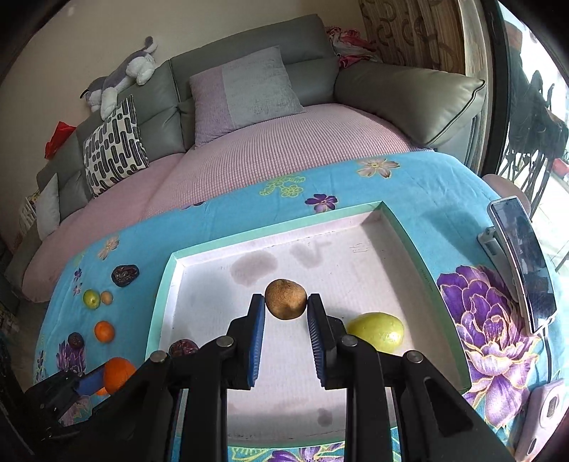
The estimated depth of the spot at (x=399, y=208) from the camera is 27 cm.
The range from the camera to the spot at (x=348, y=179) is 34 cm.
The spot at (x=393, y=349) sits 14 cm from the camera.
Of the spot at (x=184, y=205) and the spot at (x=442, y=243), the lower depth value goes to the spot at (x=442, y=243).
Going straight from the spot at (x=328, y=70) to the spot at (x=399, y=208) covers 83 cm.
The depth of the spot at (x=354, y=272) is 22 cm.
